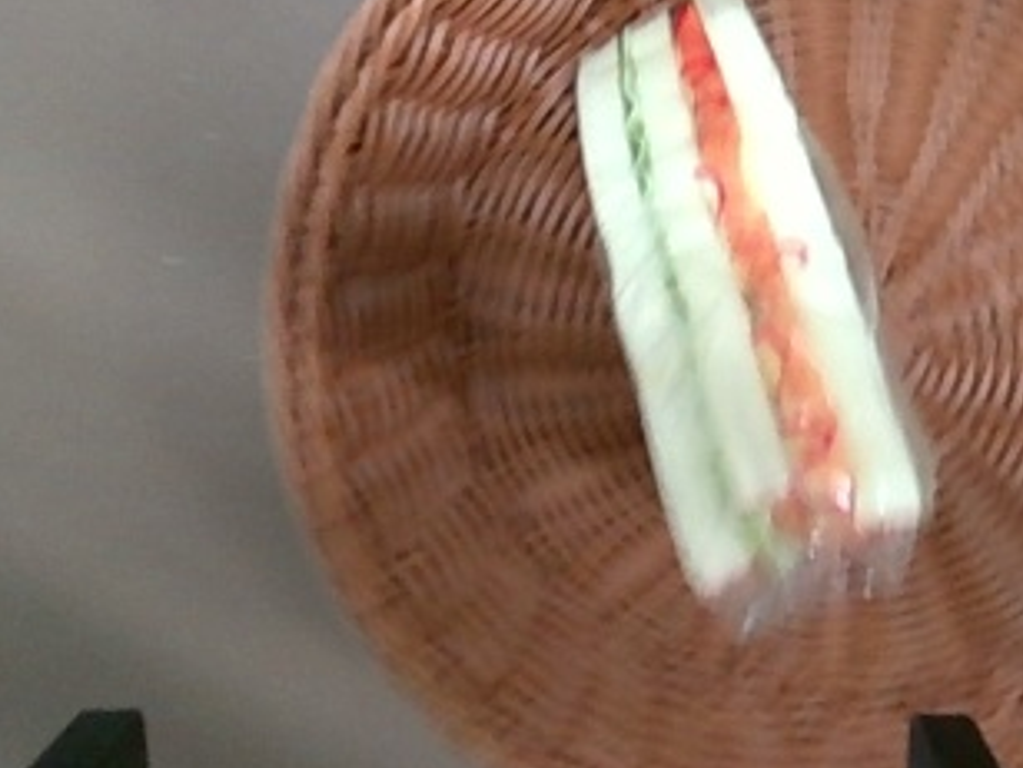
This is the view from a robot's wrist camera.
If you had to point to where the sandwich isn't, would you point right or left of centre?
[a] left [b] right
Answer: a
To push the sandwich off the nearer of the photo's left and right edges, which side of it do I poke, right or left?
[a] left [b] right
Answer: a
